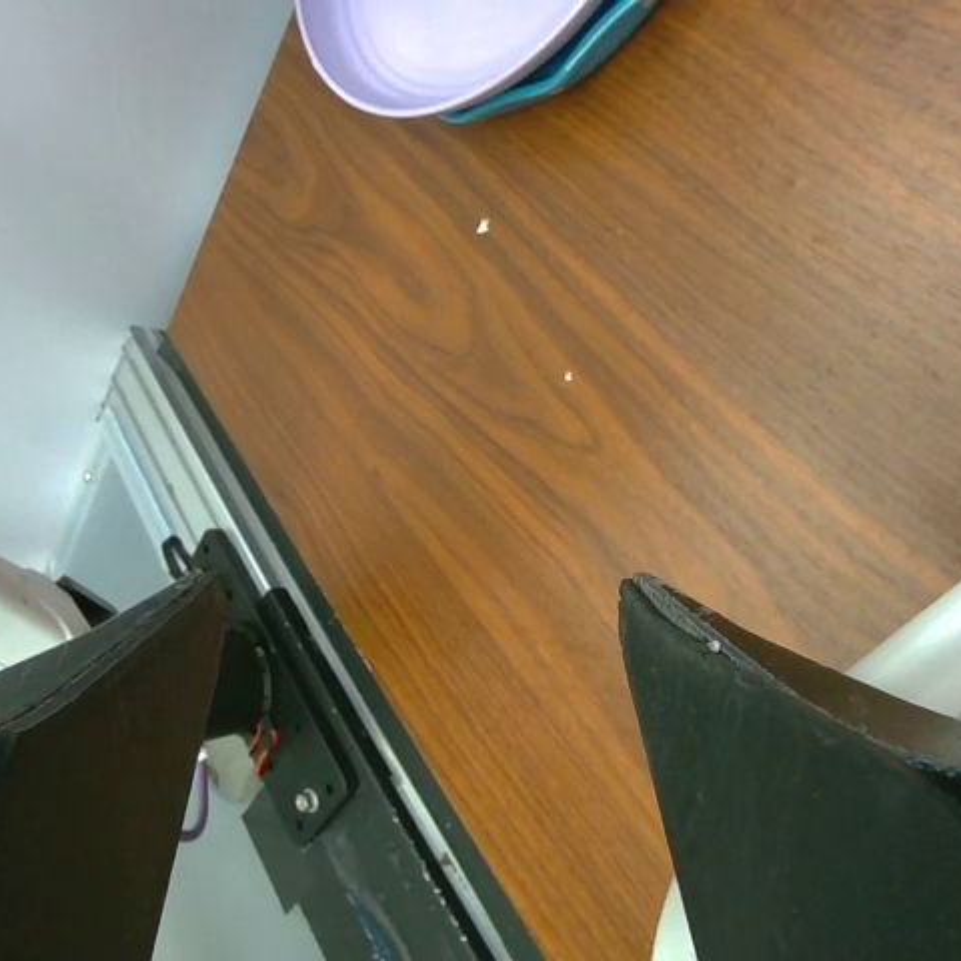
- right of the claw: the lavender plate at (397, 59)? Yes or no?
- no
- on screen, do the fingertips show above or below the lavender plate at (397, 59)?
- below
